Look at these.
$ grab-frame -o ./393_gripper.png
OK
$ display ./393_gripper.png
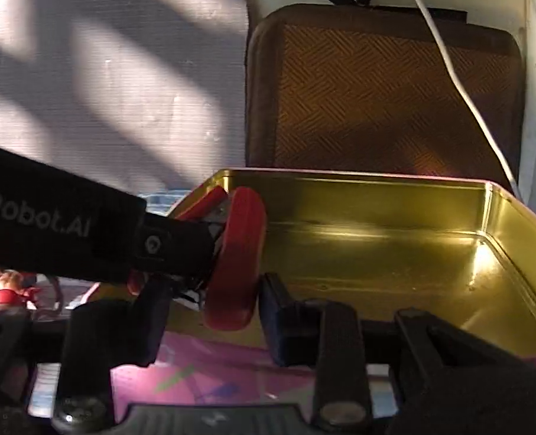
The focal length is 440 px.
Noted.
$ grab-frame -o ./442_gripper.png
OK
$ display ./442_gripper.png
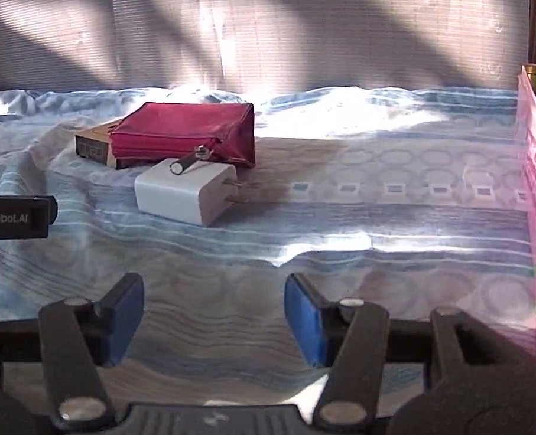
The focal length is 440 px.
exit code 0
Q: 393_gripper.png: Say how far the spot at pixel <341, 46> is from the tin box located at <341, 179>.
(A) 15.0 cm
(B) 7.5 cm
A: A
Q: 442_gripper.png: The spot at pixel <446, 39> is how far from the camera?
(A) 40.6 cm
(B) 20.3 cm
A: A
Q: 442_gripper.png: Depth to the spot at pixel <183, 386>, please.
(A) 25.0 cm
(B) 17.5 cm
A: B
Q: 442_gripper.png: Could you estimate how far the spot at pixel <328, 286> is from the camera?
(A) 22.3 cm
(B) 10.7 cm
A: A
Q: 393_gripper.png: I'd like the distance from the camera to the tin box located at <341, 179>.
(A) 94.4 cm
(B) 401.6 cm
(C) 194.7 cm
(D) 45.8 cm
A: D
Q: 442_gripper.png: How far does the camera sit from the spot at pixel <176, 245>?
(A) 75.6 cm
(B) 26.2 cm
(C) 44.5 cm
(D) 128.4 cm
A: B
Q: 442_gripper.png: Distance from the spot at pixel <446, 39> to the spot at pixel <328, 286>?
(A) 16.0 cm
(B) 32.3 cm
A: B
